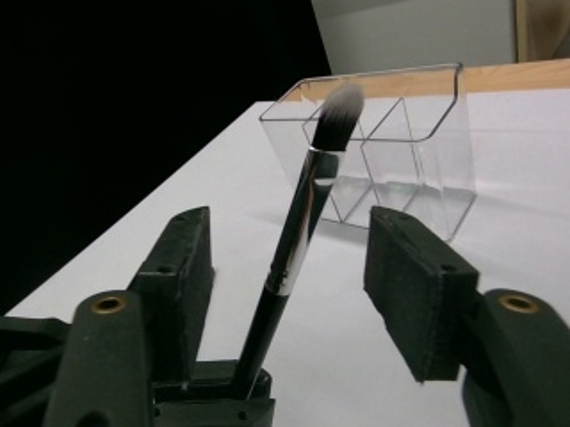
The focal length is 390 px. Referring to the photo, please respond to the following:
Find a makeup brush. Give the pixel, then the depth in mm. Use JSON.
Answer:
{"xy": [307, 209], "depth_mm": 89}

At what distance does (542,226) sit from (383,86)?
0.445 ft

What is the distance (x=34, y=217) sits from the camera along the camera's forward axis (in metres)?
0.961

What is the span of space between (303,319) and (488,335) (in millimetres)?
209

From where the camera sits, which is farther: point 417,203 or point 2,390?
point 417,203

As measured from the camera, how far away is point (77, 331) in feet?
0.193

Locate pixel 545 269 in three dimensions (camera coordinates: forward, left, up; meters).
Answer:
(0.229, -0.148, -0.032)

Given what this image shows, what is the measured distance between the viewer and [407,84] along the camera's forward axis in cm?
26.4

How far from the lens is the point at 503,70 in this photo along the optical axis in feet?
1.462

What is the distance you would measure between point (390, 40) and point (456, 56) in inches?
9.34

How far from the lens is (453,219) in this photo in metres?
0.267

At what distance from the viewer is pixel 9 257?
36.91 inches

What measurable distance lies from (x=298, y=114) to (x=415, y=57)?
1.343 m

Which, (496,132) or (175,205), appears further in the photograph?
(175,205)

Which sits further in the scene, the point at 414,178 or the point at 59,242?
the point at 59,242

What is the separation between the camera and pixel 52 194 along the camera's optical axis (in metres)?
0.978

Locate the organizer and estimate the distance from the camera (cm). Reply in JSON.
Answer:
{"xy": [405, 152], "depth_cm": 22.9}

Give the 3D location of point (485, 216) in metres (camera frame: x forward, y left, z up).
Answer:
(0.274, -0.137, -0.002)

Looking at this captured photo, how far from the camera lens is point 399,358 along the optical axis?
22.0 centimetres
